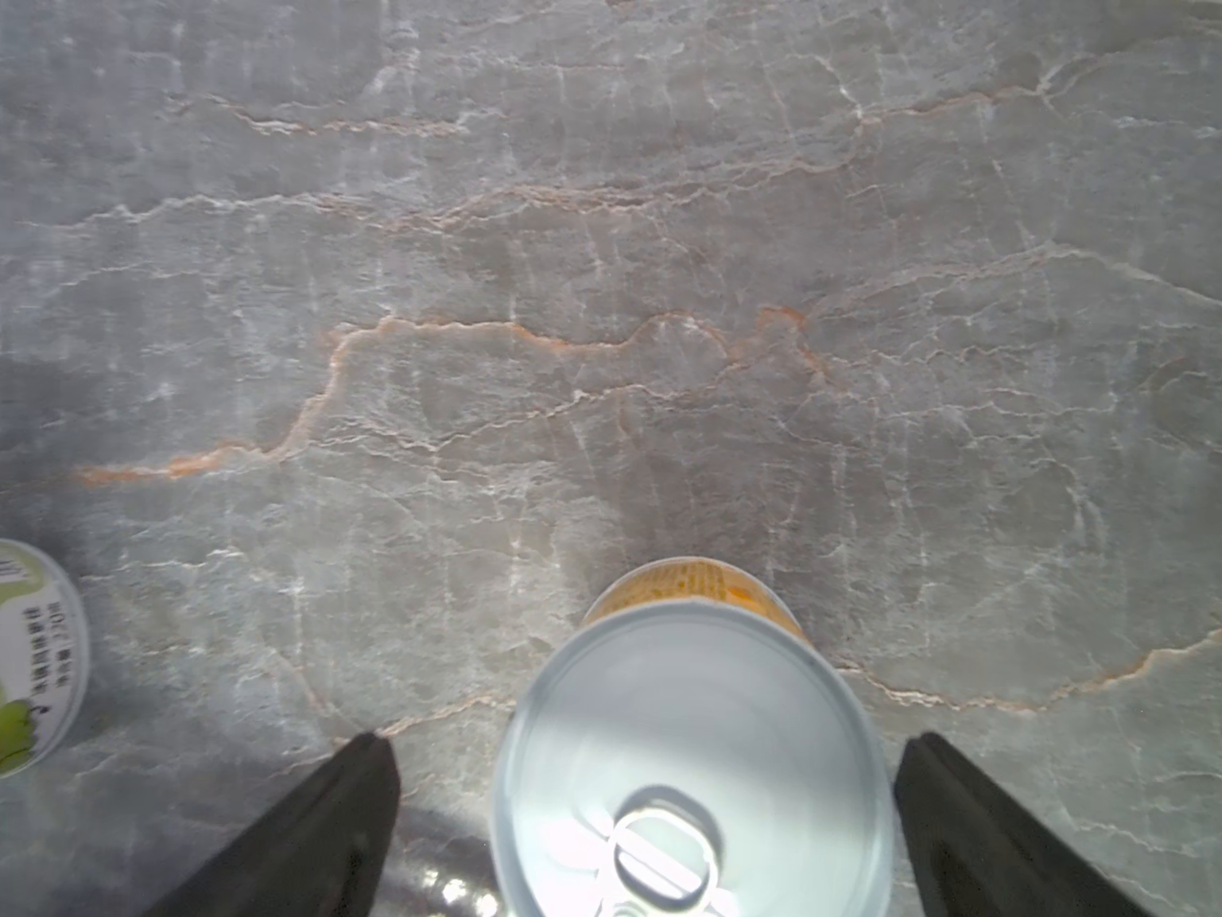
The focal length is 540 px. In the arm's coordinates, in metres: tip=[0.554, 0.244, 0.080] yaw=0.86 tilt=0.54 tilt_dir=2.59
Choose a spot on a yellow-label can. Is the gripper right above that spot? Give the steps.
Yellow-label can: at (692, 776)
Spot straight below the gripper: (647, 756)
Offset right in the image: about 0.008 m
Offset up in the image: about -0.003 m
Image right, in the arm's axes = (cos(yaw), sin(yaw)) = (cos(0.86), sin(0.86)) = (0.652, 0.758)
Image up, in the arm's axes = (-sin(yaw), cos(yaw)) = (-0.758, 0.652)
Move = offset right * image right + offset up * image up = 0.008 * (0.652, 0.758) + (-0.003) * (-0.758, 0.652) = (0.007, 0.004) m
Target = tip + move = (0.554, 0.244) + (0.007, 0.004) = (0.561, 0.248) m
Length of the move = sqrt(0.007^2 + 0.004^2) = 0.008 m
Lined up (within 0.02 m)? 0.008 < 0.02, so yes
